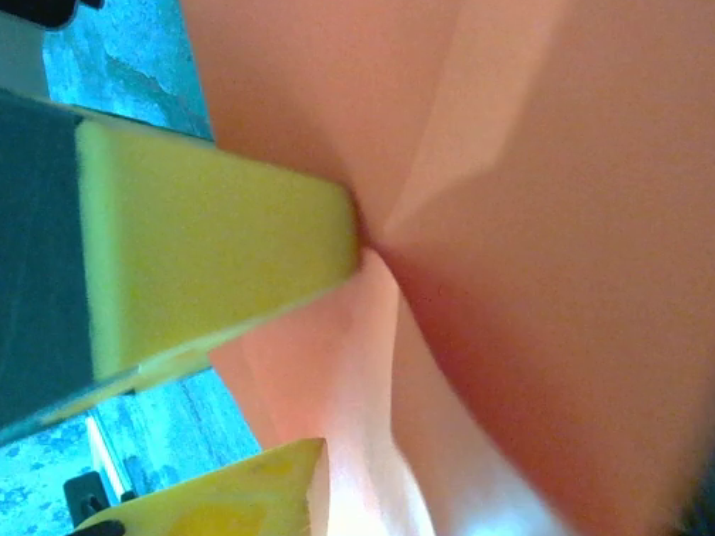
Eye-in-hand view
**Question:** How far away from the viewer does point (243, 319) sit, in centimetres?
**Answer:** 8.0

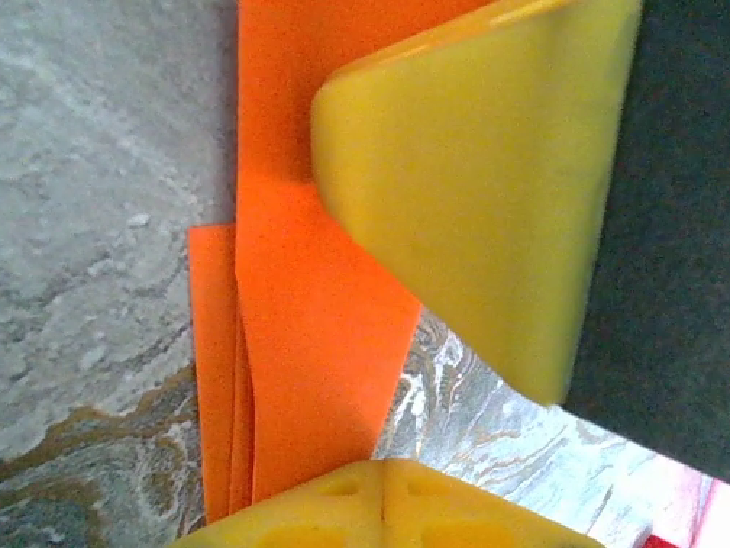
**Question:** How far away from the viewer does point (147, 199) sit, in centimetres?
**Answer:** 6.1

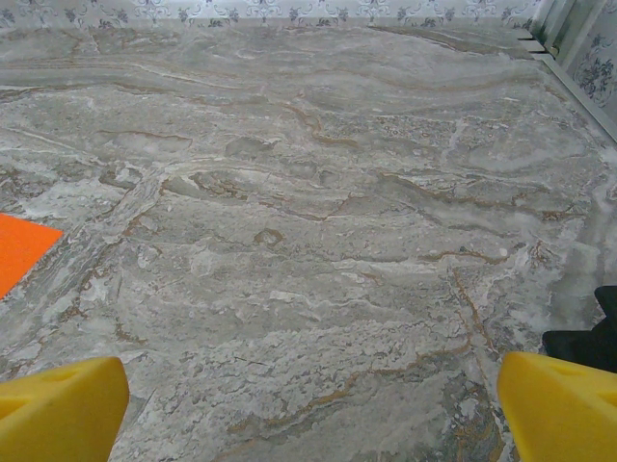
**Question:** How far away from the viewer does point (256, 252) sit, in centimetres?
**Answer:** 19.5

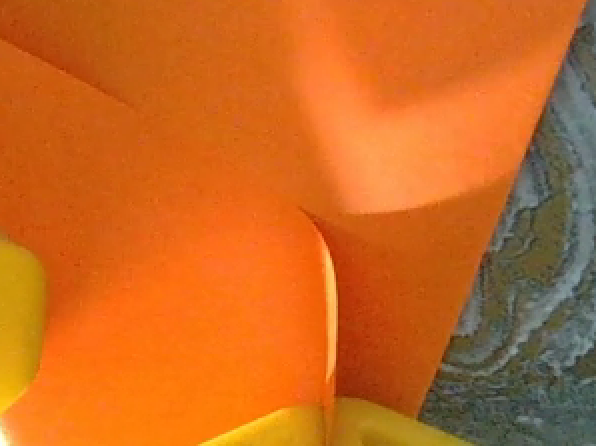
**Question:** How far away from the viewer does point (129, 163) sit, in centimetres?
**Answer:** 9.5

